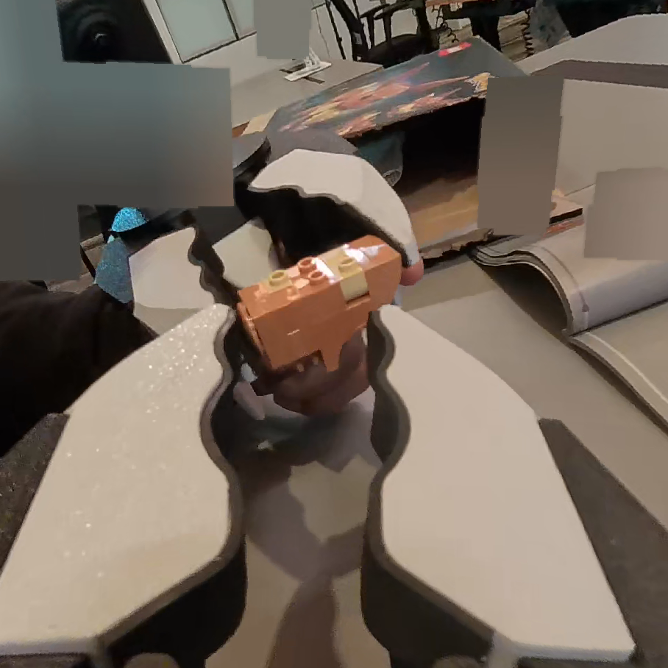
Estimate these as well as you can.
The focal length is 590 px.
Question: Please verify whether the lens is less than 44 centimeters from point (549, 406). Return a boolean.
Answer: True

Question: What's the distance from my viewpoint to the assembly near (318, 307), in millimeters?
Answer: 137

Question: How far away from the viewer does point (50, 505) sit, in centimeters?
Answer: 7.5

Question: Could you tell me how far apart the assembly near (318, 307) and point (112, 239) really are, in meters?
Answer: 0.140

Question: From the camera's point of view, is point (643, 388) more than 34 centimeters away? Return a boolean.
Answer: False

